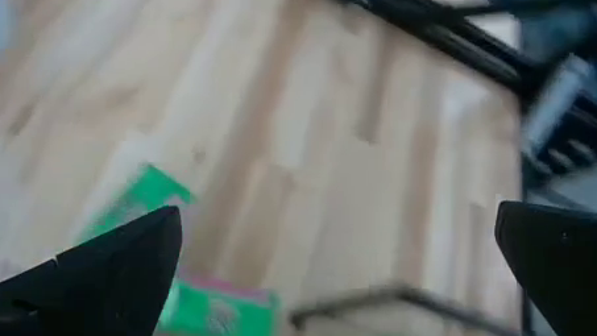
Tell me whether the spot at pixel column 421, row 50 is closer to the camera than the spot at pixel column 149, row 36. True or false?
false
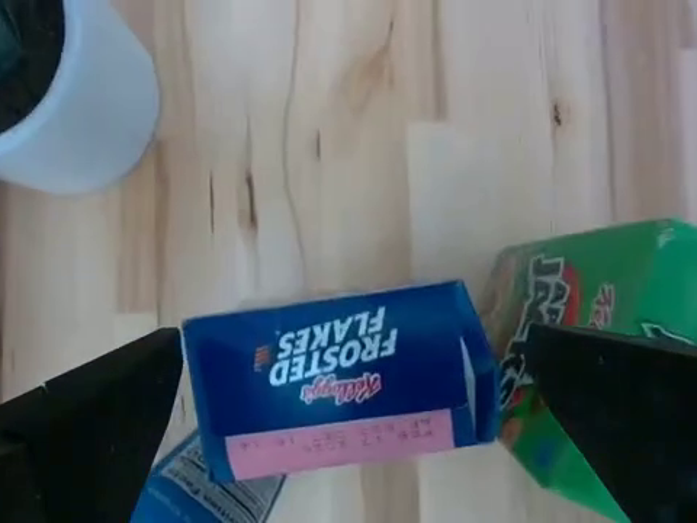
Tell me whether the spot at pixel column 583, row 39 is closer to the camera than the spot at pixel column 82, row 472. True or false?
false
